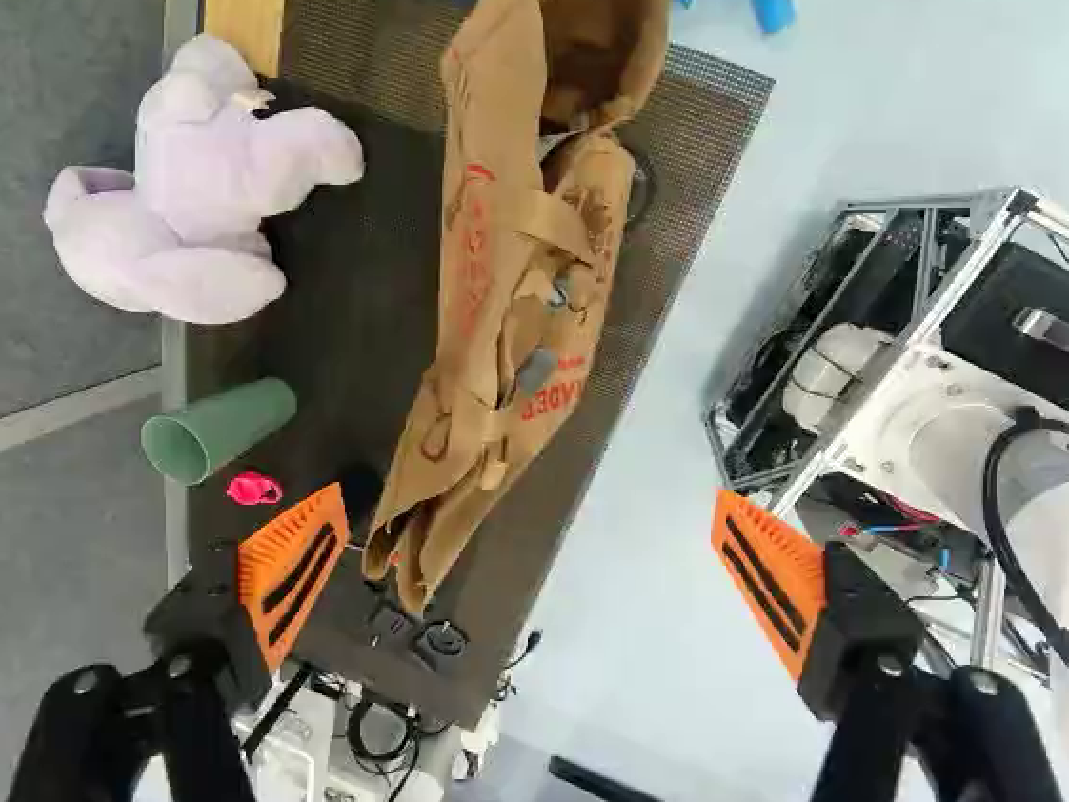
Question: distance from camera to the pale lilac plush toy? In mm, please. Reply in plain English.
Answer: 430 millimeters.

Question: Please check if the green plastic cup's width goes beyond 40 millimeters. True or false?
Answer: True.

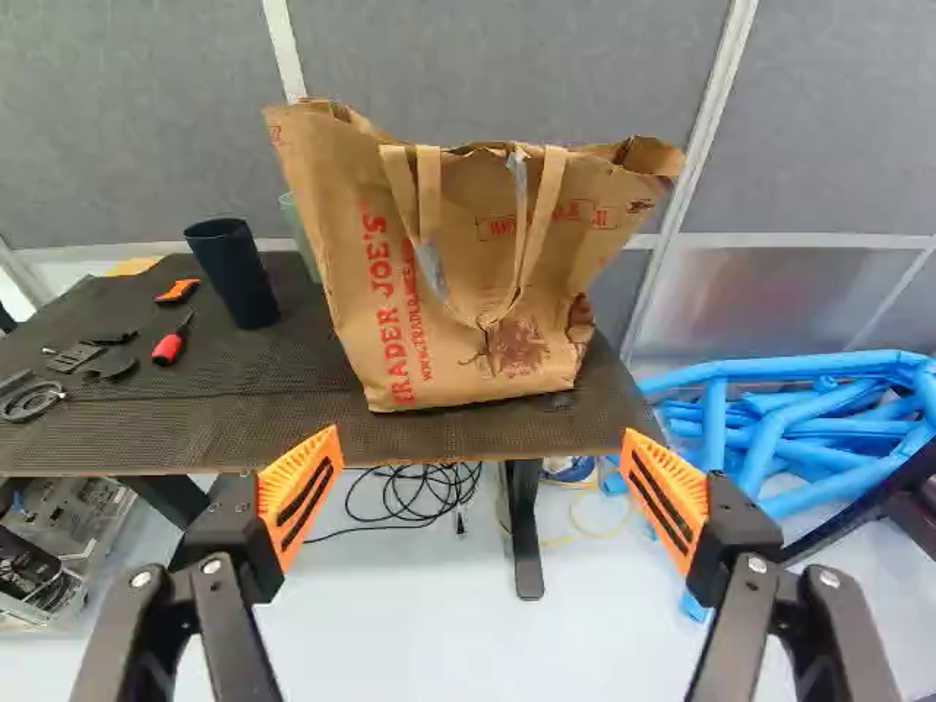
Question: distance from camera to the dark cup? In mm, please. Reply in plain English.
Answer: 544 millimeters.

